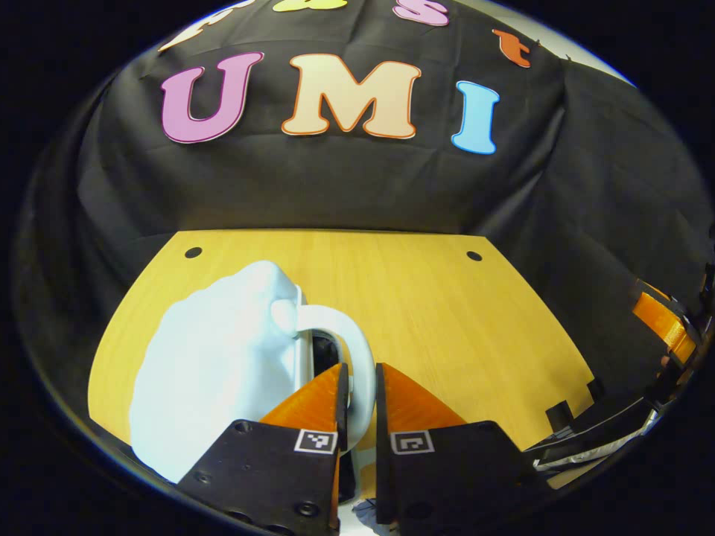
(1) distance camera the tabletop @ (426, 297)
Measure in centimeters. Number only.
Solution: 51.7
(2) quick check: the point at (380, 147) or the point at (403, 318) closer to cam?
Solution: point at (403, 318)
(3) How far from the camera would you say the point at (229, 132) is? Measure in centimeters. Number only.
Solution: 44.5
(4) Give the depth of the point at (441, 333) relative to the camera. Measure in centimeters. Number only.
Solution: 43.2
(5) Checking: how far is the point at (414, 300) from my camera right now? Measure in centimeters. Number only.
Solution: 50.3
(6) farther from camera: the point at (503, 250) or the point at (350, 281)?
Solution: point at (503, 250)
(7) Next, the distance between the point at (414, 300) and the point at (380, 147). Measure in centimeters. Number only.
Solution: 44.3
